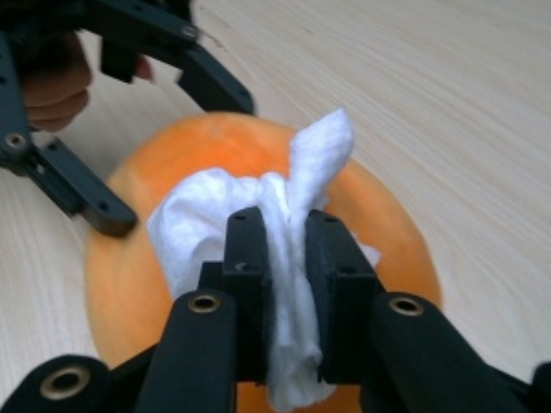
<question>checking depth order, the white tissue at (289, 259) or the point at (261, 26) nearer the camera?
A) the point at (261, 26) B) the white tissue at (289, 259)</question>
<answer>B)</answer>
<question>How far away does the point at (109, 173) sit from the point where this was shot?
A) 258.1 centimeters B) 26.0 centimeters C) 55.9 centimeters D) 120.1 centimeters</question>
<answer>B)</answer>
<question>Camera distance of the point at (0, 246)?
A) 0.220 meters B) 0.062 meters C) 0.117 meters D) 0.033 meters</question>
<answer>A)</answer>
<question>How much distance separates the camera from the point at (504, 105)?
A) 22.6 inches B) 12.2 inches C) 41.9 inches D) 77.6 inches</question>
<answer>B)</answer>
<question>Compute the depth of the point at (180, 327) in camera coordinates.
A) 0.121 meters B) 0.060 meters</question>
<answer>B)</answer>
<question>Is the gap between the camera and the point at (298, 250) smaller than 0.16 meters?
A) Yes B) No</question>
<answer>A)</answer>
